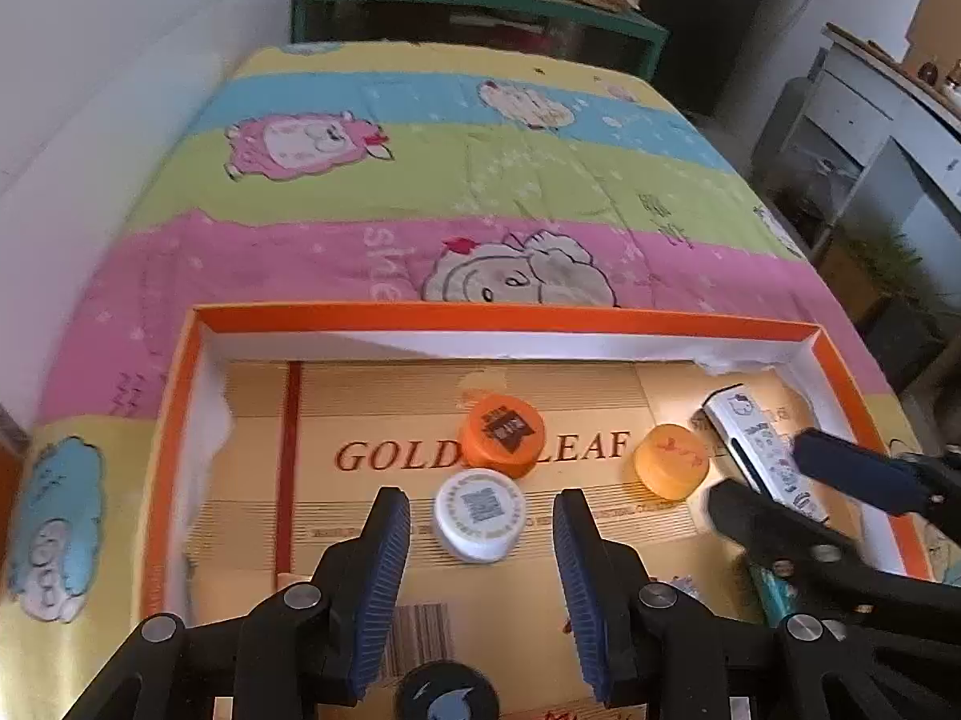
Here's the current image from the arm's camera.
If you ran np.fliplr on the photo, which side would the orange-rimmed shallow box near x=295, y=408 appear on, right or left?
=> right
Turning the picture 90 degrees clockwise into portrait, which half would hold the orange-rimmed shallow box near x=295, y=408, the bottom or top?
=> top
